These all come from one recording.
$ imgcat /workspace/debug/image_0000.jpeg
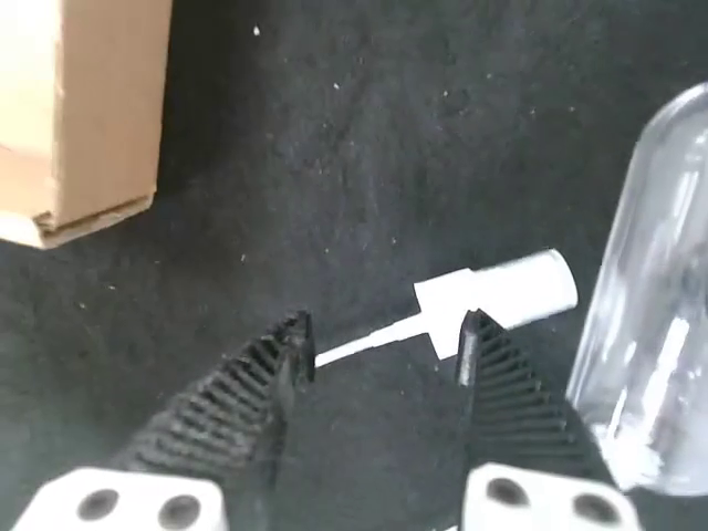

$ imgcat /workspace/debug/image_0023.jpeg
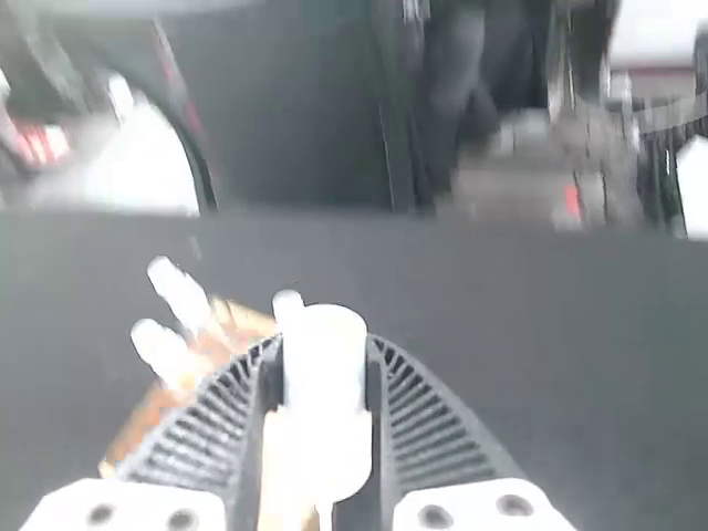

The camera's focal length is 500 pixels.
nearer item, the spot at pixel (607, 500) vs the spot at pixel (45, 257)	the spot at pixel (607, 500)
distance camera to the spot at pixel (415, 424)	9.9cm
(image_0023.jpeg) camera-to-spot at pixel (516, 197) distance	133.5cm
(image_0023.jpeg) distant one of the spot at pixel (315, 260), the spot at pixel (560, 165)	the spot at pixel (560, 165)
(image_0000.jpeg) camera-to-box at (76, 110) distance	11.2cm
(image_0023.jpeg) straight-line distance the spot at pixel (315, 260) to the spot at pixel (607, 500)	29.9cm
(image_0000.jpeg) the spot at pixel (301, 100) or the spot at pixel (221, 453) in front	the spot at pixel (221, 453)
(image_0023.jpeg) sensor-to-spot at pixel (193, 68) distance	62.0cm
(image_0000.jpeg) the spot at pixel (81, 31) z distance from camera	10.8cm
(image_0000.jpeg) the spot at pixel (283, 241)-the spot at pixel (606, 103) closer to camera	the spot at pixel (606, 103)
